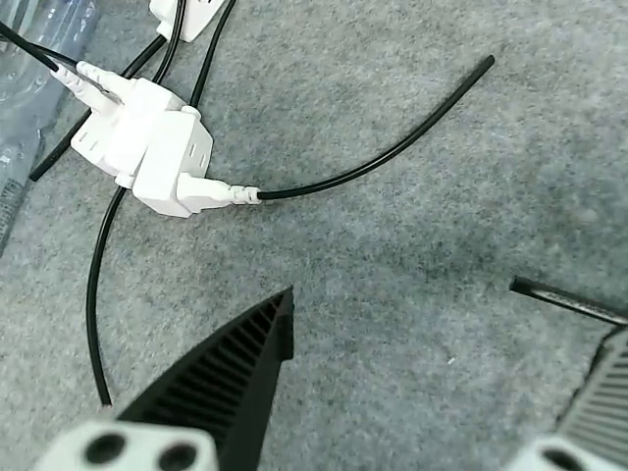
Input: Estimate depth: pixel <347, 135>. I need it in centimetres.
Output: around 21.1 cm
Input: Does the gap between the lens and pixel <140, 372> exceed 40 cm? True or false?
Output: false
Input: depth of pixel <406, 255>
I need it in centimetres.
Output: around 18.3 cm
